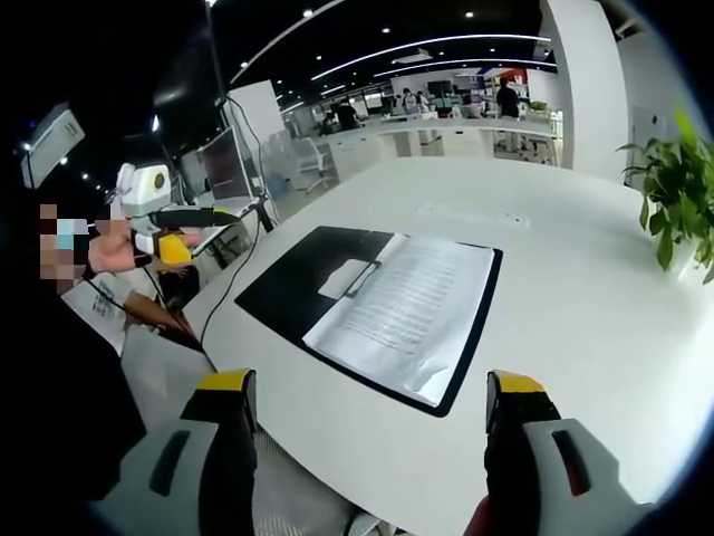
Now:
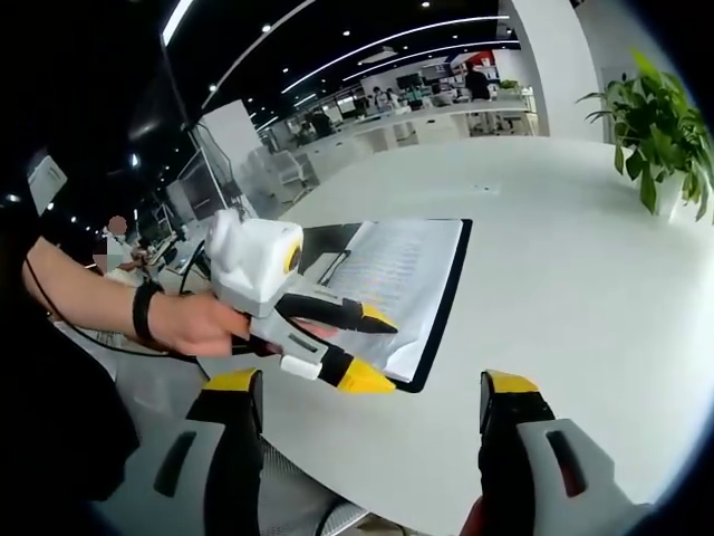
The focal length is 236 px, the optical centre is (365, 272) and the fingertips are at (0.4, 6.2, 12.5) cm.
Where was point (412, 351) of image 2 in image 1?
[441, 377]
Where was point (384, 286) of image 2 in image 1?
[416, 307]
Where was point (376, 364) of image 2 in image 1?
[407, 385]
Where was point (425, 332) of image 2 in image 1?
[454, 360]
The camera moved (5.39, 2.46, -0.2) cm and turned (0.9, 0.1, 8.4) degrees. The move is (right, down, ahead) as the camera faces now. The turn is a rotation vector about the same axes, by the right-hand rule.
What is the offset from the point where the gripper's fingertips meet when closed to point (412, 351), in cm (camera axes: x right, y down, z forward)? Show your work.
Same point in image 1: (441, 377)
Lens distortion: too large to triangulate
Depth by eye ~ 24.2 cm
Right of the camera ~ 5.0 cm
Down from the camera ~ 8.5 cm
From the fingertips = (right, down, depth) - fingertips = (5.0, 8.5, 24.2) - (0.4, 6.2, 12.5) = (4.6, 2.3, 11.7) cm
Is that point where the fingertips would close? no
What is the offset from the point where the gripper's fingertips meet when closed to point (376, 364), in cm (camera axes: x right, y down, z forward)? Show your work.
Same point in image 1: (407, 385)
Lens distortion: too large to triangulate
Depth by eye ~ 23.9 cm
Right of the camera ~ 1.1 cm
Down from the camera ~ 9.8 cm
From the fingertips = (right, down, depth) - fingertips = (1.1, 9.8, 23.9) - (0.4, 6.2, 12.5) = (0.7, 3.6, 11.4) cm
Is that point where the fingertips would close? no
